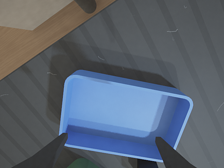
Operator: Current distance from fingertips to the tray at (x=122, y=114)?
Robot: 6.8 cm
